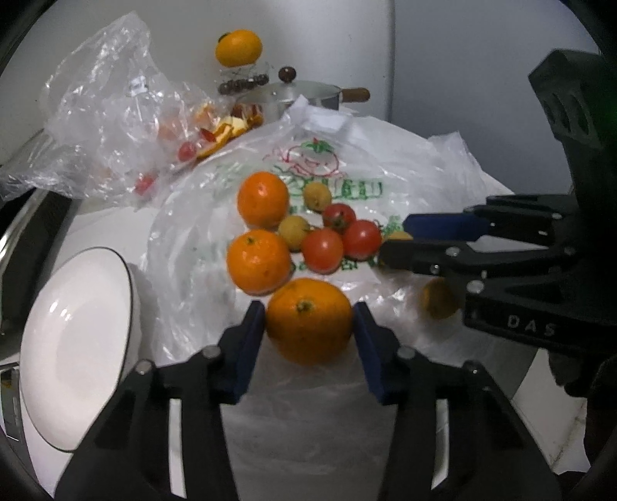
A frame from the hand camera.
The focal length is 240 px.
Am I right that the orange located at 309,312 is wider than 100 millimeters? no
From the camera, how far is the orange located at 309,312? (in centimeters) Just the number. 10.1
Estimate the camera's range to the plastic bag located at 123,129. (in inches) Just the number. 7.8
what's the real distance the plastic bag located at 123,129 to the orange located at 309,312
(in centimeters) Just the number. 30.6
